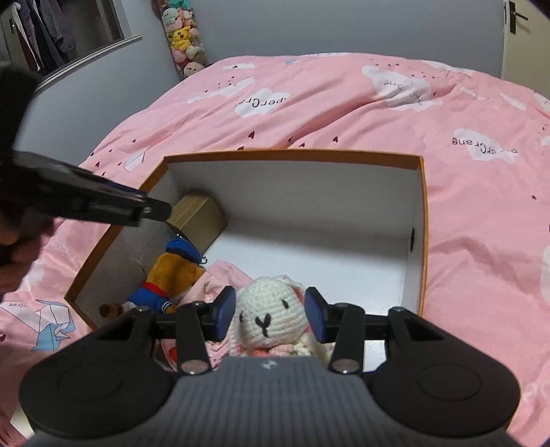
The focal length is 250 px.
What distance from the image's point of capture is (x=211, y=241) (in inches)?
13.40

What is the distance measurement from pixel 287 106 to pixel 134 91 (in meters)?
1.611

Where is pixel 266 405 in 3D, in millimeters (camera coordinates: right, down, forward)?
(-1, 34, 42)

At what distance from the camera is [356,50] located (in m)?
1.445

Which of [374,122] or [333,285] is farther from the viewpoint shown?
[374,122]

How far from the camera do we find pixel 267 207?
1.004ft

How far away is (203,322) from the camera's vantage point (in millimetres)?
96

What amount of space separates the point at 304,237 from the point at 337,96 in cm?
35.3

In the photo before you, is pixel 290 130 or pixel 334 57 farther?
pixel 334 57

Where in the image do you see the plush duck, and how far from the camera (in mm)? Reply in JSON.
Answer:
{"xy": [172, 272], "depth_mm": 264}

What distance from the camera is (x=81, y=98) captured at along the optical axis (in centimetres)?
110.2

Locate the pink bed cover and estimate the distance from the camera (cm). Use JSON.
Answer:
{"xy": [343, 110], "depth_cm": 47.2}

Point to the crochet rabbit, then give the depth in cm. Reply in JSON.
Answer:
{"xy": [266, 309], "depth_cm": 18.2}

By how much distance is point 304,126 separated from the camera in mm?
449

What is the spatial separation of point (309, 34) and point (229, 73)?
3.496ft

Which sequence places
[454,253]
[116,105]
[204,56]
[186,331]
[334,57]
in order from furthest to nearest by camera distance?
[204,56], [116,105], [334,57], [454,253], [186,331]

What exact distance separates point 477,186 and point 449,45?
1.739m

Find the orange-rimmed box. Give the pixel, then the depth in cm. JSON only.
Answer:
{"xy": [423, 220], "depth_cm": 15.4}

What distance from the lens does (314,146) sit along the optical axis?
422mm

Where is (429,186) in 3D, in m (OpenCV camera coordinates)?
(0.225, -0.063, 0.311)

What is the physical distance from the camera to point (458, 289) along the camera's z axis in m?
0.184
